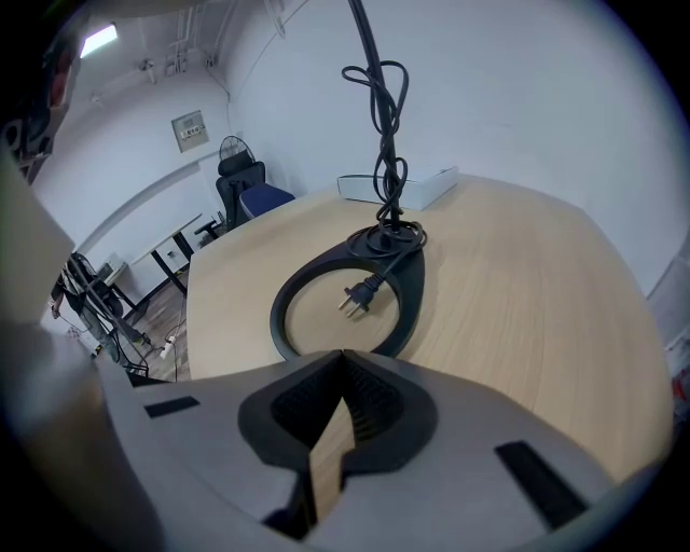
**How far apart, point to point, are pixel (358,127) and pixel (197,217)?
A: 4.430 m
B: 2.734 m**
B

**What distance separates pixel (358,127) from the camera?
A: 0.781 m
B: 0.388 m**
A

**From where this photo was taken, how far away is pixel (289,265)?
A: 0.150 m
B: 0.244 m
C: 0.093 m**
B

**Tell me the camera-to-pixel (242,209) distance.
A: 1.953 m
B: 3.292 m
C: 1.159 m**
C

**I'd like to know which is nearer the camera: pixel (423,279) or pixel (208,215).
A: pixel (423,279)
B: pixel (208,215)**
A

